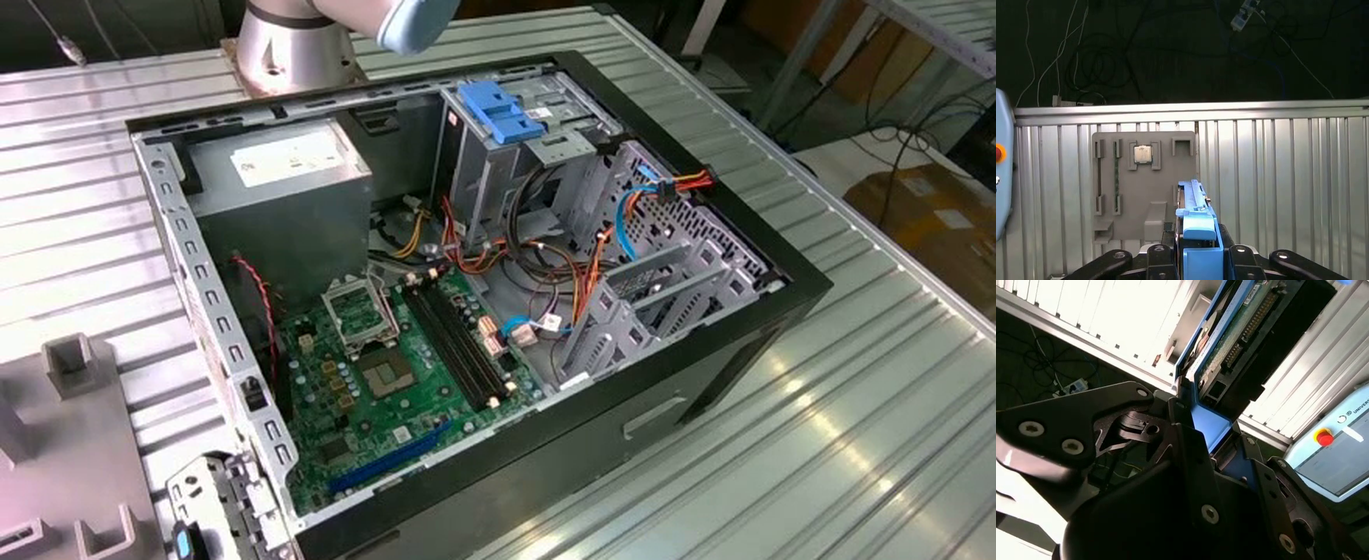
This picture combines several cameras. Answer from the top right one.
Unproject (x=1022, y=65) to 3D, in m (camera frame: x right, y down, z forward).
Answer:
(-0.891, -0.430, 1.264)

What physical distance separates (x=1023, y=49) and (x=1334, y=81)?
1770 millimetres

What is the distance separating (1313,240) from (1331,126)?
0.800 feet

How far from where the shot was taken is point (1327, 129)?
1.584 ft

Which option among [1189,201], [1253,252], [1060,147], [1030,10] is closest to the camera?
[1253,252]

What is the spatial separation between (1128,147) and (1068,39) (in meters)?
1.128

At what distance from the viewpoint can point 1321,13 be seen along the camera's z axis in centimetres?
130.1

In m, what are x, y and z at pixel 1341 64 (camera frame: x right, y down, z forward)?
(0.914, -0.453, 1.311)

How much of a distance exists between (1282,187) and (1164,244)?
0.423 metres

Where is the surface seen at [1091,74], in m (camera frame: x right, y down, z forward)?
(-0.506, -0.381, 1.271)

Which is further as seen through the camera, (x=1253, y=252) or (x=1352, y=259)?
(x=1352, y=259)

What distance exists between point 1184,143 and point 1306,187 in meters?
0.273

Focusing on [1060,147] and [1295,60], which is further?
[1295,60]

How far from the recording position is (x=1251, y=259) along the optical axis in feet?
0.336

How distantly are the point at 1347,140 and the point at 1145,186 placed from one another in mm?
435

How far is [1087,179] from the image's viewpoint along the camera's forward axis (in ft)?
1.536

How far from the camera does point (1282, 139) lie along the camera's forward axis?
18.89 inches

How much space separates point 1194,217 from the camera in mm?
134

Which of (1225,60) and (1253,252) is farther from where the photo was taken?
(1225,60)

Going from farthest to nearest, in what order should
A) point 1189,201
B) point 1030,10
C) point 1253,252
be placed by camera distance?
point 1030,10, point 1189,201, point 1253,252

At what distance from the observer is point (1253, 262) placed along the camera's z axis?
0.330 feet

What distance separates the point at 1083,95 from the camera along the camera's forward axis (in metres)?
1.273

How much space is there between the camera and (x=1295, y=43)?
130.2 cm
